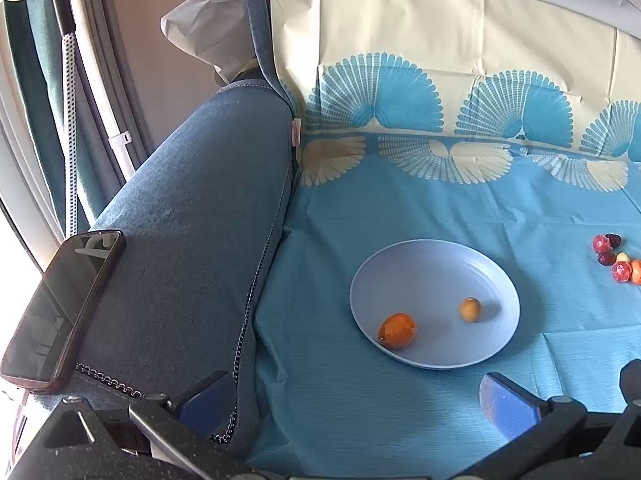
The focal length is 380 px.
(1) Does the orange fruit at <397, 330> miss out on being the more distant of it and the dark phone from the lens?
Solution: no
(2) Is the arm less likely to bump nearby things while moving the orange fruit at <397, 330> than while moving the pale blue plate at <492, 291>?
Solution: yes
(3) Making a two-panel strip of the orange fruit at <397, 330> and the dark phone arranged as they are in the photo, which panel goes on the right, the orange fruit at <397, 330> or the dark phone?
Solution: the orange fruit
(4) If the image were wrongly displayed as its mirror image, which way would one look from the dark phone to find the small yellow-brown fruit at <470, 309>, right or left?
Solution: left
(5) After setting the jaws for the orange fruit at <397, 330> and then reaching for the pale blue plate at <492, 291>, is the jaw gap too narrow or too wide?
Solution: too narrow
